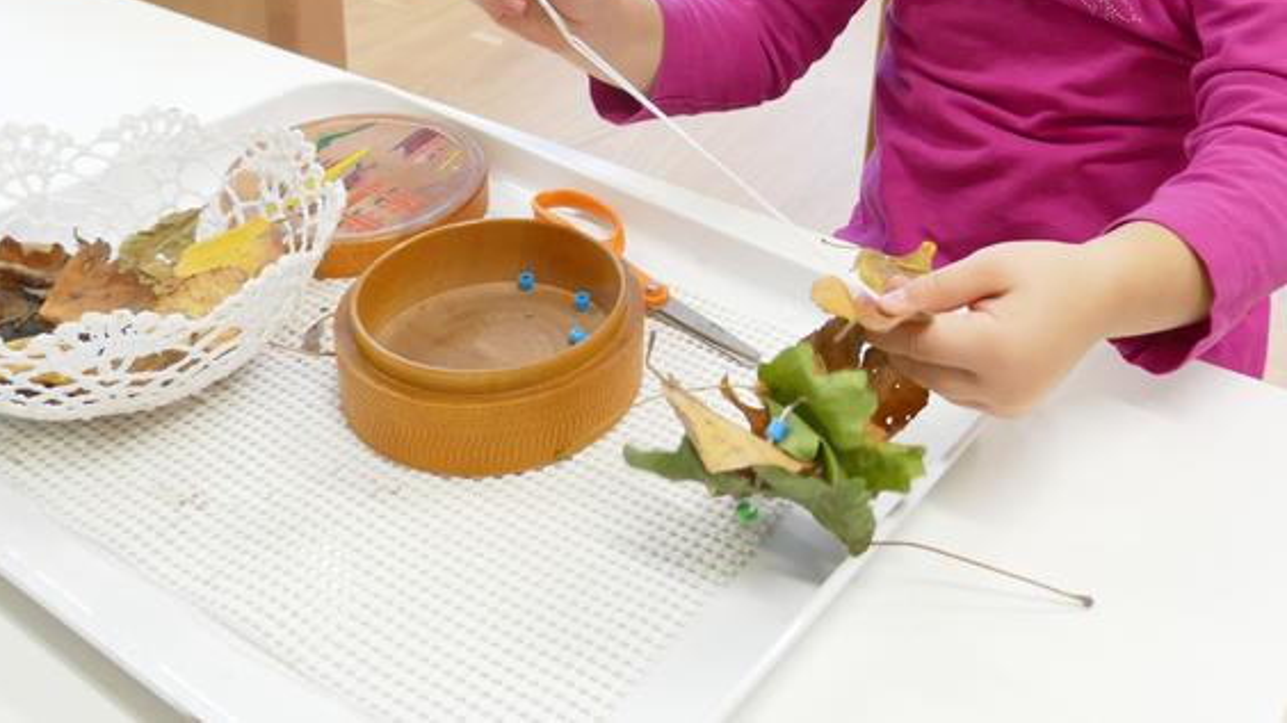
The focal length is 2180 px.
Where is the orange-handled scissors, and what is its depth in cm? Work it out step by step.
Position in the image: (617, 240)
Edges: (546, 190), (758, 363)
Span in pixels = sqrt((758 - 546)^2 + (363 - 190)^2) = 274 px
True span: about 12.9 cm
Depth = focal length * true span / span in pixels = 2180 * 12.9 / 274 = 102.6 cm
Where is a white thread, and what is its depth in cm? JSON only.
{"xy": [685, 135], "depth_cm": 94.9}
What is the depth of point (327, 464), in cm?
87.2
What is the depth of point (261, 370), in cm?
92.5
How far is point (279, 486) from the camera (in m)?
0.861
